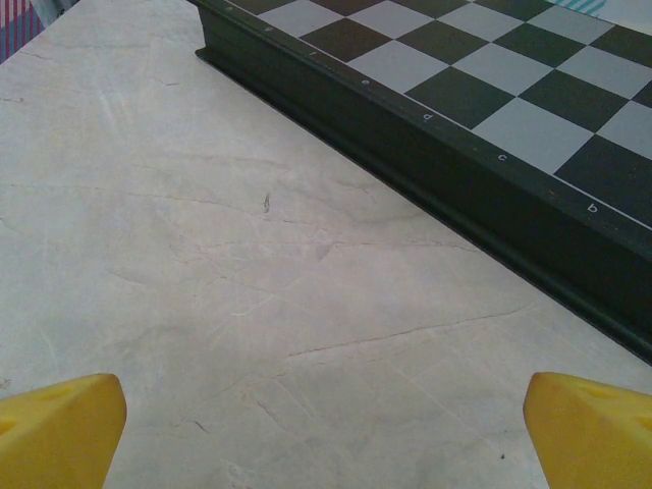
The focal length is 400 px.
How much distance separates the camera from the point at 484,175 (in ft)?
0.550

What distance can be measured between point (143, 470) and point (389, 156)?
0.557ft

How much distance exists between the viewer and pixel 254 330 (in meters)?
0.163

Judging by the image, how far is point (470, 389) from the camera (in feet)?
0.488

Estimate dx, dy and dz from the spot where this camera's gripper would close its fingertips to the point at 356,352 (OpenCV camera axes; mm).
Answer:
(13, 7, 64)

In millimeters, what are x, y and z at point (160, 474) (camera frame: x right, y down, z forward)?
(-53, 75, 131)

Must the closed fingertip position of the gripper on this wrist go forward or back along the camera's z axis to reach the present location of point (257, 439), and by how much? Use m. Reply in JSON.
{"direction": "forward", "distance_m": 0.045}

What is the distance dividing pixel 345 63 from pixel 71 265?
170 millimetres

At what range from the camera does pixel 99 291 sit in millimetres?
173

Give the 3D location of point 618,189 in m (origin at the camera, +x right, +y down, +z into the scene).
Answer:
(0.119, -0.022, 0.157)

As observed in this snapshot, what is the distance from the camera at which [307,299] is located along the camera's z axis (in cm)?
17.2

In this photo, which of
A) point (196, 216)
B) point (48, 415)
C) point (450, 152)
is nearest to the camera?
point (48, 415)

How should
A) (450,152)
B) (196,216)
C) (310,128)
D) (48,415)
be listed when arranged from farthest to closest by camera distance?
(310,128), (196,216), (450,152), (48,415)

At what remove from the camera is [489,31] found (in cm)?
24.0

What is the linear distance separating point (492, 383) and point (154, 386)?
12.7cm

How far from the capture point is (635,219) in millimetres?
148

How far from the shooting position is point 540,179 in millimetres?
160

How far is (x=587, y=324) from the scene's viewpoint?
165 mm

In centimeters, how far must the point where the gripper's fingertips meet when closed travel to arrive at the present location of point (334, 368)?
6.2

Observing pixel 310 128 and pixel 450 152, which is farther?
pixel 310 128

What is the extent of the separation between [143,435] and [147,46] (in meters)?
0.288

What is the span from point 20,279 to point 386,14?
0.822 ft

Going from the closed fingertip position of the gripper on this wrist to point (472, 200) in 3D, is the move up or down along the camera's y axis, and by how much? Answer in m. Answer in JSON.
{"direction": "up", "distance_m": 0.056}

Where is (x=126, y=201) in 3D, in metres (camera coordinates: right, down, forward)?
(-0.100, -0.023, 0.206)

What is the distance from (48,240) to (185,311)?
0.271ft

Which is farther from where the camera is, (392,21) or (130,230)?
(392,21)

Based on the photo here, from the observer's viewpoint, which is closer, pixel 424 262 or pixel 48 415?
pixel 48 415
